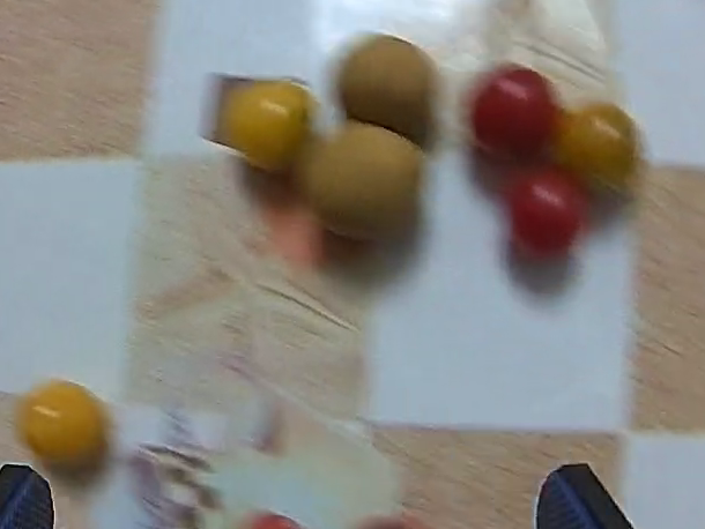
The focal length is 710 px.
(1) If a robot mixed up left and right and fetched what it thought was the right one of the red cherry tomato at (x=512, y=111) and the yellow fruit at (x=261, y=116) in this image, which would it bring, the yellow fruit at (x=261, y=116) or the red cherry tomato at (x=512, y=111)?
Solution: the yellow fruit
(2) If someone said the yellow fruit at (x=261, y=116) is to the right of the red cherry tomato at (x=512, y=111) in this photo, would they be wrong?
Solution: yes
